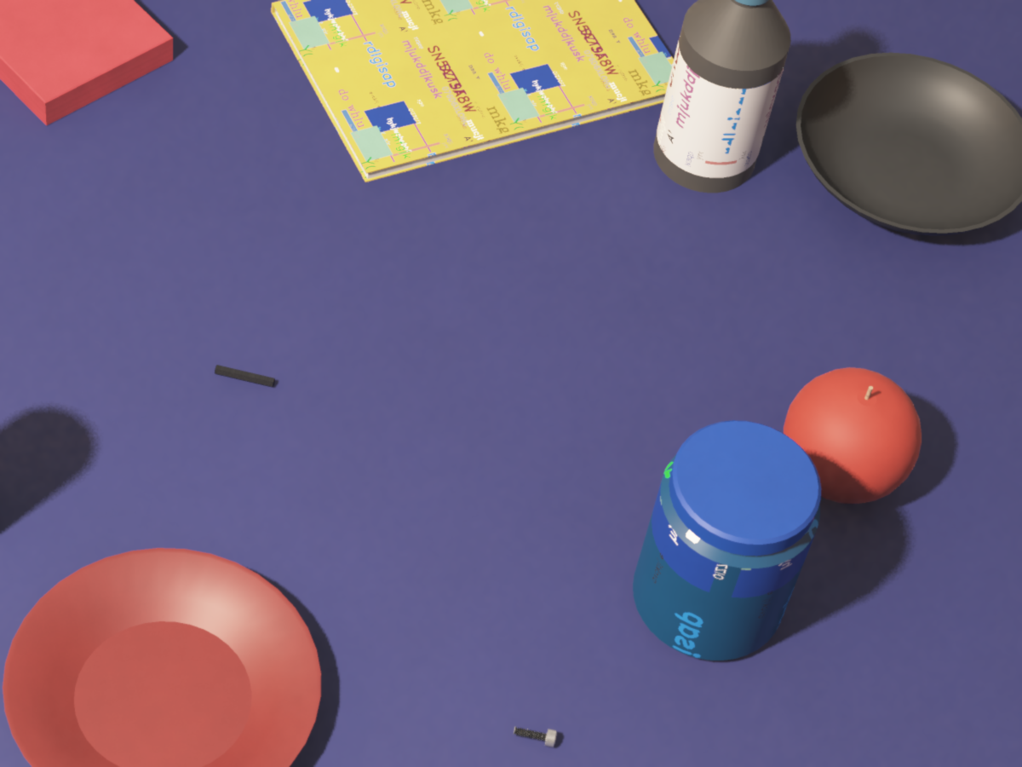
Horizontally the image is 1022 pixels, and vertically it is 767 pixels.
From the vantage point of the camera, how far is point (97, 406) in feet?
4.678

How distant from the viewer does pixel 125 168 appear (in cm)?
154.0

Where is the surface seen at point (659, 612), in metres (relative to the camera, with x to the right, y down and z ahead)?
(0.083, 0.128, 1.351)

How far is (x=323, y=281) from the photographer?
1.503 metres

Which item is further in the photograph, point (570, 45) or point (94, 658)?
point (570, 45)

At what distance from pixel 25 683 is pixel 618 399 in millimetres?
404

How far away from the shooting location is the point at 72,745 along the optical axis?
50.43 inches

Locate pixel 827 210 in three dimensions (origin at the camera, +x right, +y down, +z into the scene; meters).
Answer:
(0.209, -0.114, 1.590)

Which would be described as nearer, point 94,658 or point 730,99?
point 94,658

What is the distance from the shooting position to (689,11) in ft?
4.982

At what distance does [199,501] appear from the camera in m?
1.394

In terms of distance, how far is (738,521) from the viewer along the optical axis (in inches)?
50.39

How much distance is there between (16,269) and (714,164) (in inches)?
17.72

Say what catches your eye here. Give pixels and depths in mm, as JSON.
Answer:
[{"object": "jar", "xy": [726, 539], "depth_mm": 1275}]

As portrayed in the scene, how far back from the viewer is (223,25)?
1627 millimetres

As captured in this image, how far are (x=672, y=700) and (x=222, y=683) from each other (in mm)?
251

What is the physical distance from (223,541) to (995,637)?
1.477ft

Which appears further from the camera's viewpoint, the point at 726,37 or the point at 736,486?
the point at 726,37
